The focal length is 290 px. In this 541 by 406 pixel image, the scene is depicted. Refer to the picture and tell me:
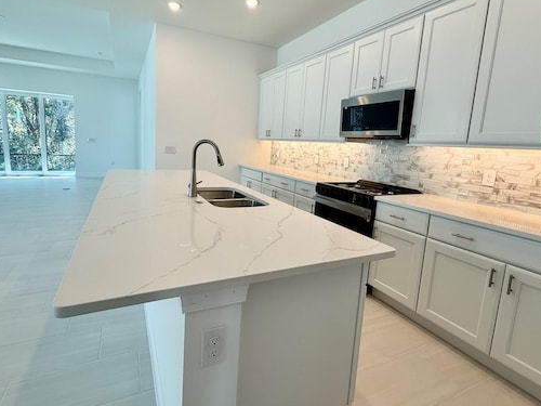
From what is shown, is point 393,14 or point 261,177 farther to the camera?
point 261,177

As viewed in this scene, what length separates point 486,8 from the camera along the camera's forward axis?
1886 millimetres

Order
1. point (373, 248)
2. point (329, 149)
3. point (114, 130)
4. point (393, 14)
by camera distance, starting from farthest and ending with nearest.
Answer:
point (114, 130), point (329, 149), point (393, 14), point (373, 248)

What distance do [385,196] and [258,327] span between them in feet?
5.54

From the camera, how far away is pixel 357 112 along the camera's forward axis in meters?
2.83

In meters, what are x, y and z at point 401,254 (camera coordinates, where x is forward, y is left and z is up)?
(2.26, -0.97, -0.38)

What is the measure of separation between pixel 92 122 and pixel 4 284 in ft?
21.1

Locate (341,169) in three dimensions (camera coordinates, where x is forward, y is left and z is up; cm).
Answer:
(356, -85, 43)

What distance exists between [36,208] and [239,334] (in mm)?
5292

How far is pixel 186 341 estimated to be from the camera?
2.80 feet

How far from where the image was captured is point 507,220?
5.99 ft

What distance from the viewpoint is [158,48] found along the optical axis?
3.65 metres

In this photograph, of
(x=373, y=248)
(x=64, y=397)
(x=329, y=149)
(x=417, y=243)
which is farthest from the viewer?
(x=329, y=149)

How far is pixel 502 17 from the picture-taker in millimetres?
1821

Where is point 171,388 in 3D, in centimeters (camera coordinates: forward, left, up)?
(109, 37, -67)

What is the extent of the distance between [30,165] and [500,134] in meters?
10.0

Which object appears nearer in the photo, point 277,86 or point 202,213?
point 202,213

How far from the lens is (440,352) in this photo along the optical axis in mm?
2036

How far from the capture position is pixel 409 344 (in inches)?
81.9

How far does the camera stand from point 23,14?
4.05 metres

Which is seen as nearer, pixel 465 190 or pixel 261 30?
pixel 465 190

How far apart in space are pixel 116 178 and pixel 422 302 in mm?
2590

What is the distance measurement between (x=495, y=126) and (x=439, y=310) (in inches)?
49.5
